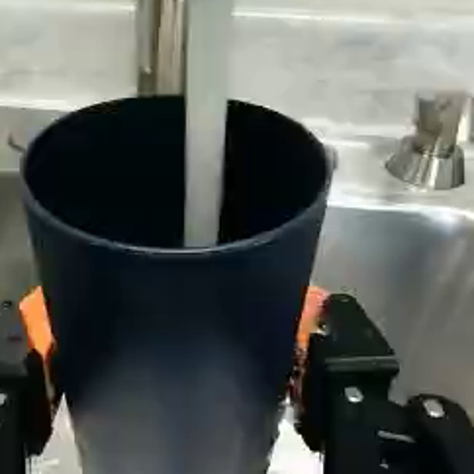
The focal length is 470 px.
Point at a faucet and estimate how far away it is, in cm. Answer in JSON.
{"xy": [429, 161], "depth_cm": 32.6}
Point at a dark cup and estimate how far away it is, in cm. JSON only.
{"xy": [110, 157], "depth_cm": 14.1}
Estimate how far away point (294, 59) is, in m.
0.399
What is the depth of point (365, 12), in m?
0.381
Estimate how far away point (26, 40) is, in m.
0.427
